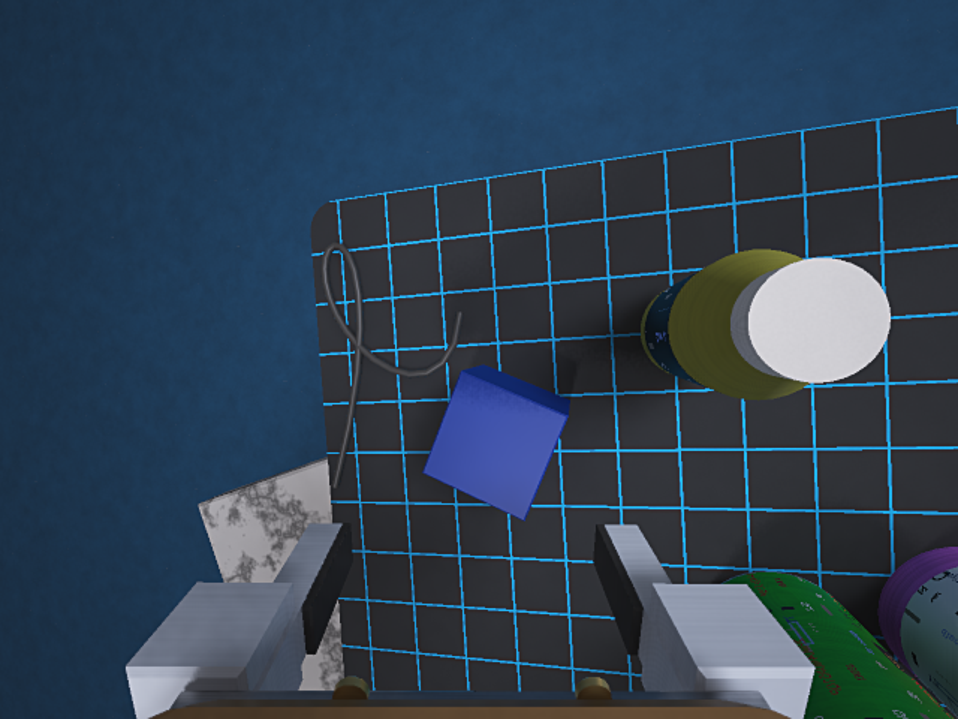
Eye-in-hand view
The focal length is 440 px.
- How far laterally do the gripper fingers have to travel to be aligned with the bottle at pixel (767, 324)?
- Looks like 73 mm right.
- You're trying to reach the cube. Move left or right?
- Going by the photo, right.
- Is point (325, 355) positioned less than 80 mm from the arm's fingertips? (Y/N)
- N
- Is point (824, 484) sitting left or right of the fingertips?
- Confirmed: right.
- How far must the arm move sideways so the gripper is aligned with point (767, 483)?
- For point (767, 483): 146 mm right.
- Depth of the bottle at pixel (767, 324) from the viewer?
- Estimated at 108 mm.
